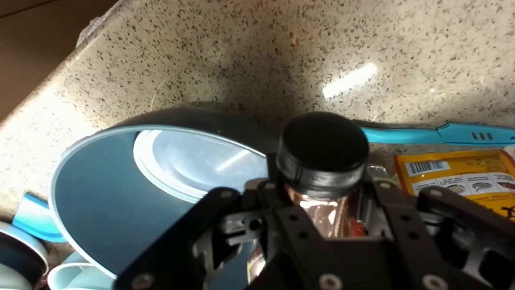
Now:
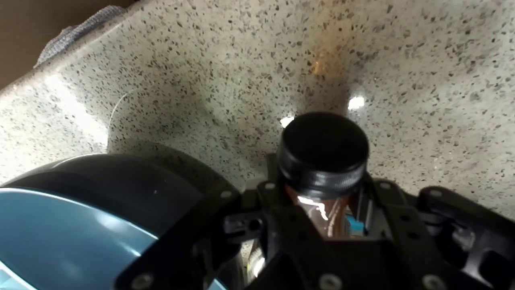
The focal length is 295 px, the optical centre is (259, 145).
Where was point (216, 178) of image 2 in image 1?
[279, 119]
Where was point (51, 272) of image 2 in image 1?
[132, 241]
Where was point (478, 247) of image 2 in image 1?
on the gripper
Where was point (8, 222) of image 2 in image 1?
[85, 192]
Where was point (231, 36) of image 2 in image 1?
out of view
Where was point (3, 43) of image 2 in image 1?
[22, 60]
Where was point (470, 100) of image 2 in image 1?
out of view
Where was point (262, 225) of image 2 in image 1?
on the gripper
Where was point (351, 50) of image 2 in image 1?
out of view
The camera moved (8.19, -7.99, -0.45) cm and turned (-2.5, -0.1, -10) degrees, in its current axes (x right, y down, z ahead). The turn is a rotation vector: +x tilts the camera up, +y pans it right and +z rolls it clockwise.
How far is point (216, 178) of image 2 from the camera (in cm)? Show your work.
In image 1: (279, 119)
Lens distortion: small
Without the rotation = (279, 119) rotated by (2.5, 0.1, 10) degrees = (285, 110)
Disparity in x = 285 - 216 = 69 px
Pixels from centre = 285 - 259 = 26 px
Depth = (focal length * move right - pixels from centre * move ahead) / disparity = (295 * 8.19 - 26 * (-0.45)) / 69 = (2416.05 - (-11.7)) / 69 = 2427.75 / 69 = 35.2 cm
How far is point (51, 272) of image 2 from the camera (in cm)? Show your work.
In image 1: (132, 241)
Lens distortion: small
Without the rotation = (132, 241) rotated by (2.5, 0.1, 10) degrees = (121, 204)
Disparity in x = 121 - 51 = 70 px
Pixels from centre = 121 - 259 = -138 px
Depth = (focal length * move right - pixels from centre * move ahead) / disparity = (295 * 8.19 - (-138) * (-0.45)) / 70 = (2416.05 - 62.1) / 70 = 2353.95 / 70 = 33.6 cm
